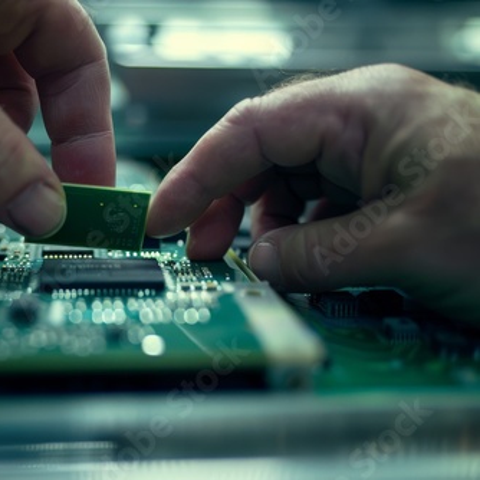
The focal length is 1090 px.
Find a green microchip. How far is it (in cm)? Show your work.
Pixel: (102, 219)
Edges: (28, 239), (147, 213)
Apparent size = √((147 - 28)² + (239 - 213)²) = 122 px
Physical size ≈ 3.9 cm
Depth = focal length × physical size / apparent size = 1090 × 3.9 / 122 = 34.8 cm
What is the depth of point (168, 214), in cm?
35.7
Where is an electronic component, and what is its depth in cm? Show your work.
Pixel: (101, 275)
Edges: (40, 275), (163, 275)
Apparent size = 163 - 40 = 123 px
Physical size ≈ 3.6 cm
Depth = focal length × physical size / apparent size = 1090 × 3.6 / 123 = 31.9 cm
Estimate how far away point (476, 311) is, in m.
0.308
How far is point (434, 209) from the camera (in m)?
0.309
